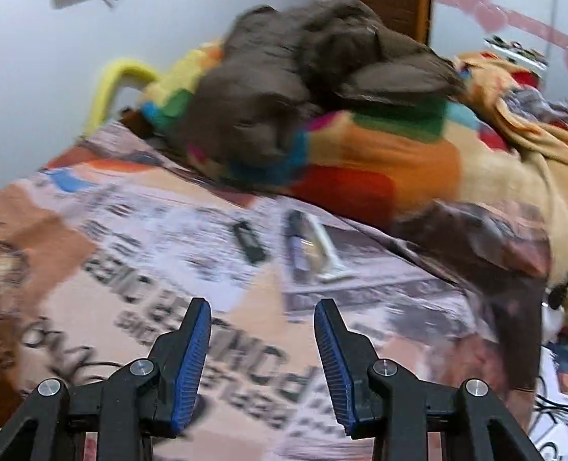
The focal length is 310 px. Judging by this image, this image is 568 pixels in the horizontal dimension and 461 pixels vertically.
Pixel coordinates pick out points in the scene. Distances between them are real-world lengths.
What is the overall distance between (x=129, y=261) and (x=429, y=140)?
46.1 cm

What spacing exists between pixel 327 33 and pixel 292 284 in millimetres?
415

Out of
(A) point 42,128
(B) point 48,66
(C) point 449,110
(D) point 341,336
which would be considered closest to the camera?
(D) point 341,336

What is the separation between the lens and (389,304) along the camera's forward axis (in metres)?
0.32

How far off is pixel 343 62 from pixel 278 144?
192 millimetres

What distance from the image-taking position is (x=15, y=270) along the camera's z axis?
34.3 cm

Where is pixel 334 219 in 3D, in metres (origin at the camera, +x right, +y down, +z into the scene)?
(0.074, -0.016, 0.456)

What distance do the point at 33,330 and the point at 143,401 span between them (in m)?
0.37

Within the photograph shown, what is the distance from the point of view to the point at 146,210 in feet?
1.44

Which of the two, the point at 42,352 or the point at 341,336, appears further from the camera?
the point at 42,352

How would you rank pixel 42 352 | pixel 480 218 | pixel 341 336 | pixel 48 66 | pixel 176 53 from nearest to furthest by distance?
1. pixel 341 336
2. pixel 42 352
3. pixel 480 218
4. pixel 48 66
5. pixel 176 53

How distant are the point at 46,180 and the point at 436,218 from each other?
669 millimetres

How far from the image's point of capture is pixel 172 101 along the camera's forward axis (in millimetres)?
699

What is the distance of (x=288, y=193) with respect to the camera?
1.684ft

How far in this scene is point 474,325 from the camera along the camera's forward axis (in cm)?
30.7

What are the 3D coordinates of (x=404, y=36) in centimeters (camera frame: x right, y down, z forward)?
(24.0, -37.2, 49.2)

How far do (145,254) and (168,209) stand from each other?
9.0 cm

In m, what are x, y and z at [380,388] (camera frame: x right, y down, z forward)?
(0.026, 0.041, 0.072)

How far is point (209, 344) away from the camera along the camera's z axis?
0.29m

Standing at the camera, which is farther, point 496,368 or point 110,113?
point 110,113

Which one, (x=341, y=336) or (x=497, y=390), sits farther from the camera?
(x=497, y=390)

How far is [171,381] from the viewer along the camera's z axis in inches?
2.85

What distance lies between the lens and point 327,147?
46.0 cm
